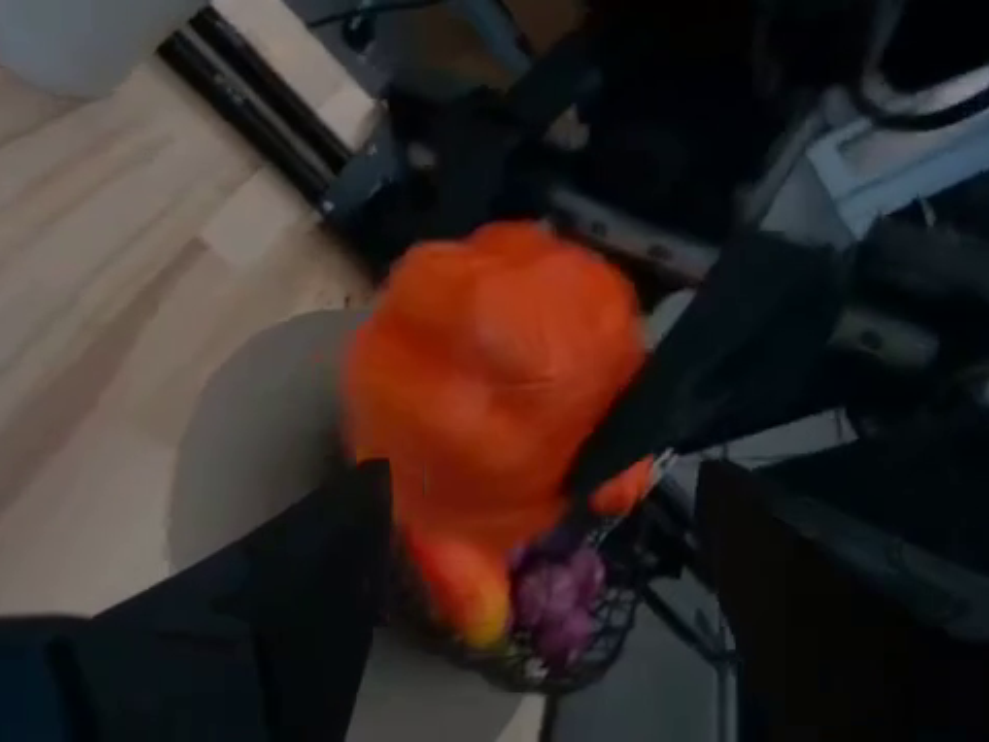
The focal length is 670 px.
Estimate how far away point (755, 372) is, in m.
0.170
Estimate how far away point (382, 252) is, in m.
0.620
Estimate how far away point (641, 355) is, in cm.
15.8
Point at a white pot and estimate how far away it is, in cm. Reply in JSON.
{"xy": [73, 44], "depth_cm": 41.5}
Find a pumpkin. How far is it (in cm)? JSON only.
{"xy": [495, 353], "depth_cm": 13.1}
